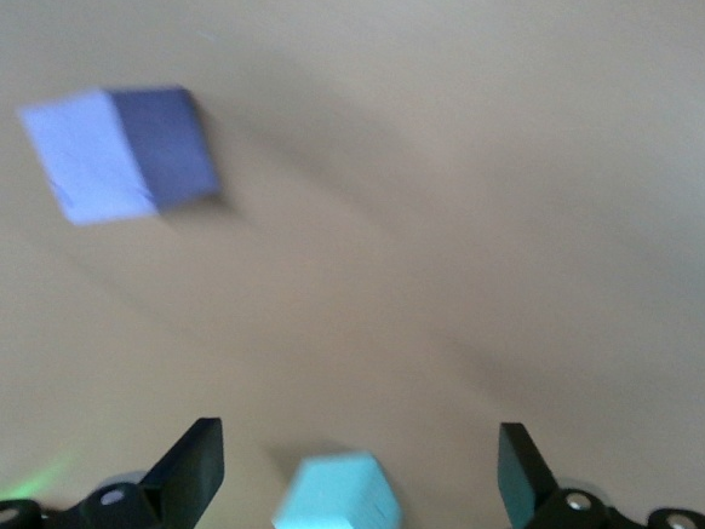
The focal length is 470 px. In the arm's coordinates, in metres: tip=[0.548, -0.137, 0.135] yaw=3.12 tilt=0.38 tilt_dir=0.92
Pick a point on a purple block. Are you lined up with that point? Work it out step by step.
Purple block: at (122, 154)
Spot straight below the gripper: (424, 284)
Error right in the picture ≈ -0.146 m
Error up in the picture ≈ 0.087 m
Picture right, in the arm's axes = (cos(yaw), sin(yaw)) = (cos(3.12), sin(3.12)) = (-1.000, 0.022)
Picture up, in the arm's axes = (-sin(yaw), cos(yaw)) = (-0.022, -1.000)
Move = error right × picture right + error up × picture up = -0.146 × (-1.000, 0.022) + 0.087 × (-0.022, -1.000) = (0.144, -0.090) m
Target = tip + move = (0.548, -0.137) + (0.144, -0.090) = (0.692, -0.227) m
Length of the move = √(0.144² + (-0.090)²) = 0.170 m
Lined up (within 0.02 m)? 0.170 ≥ 0.02, so no
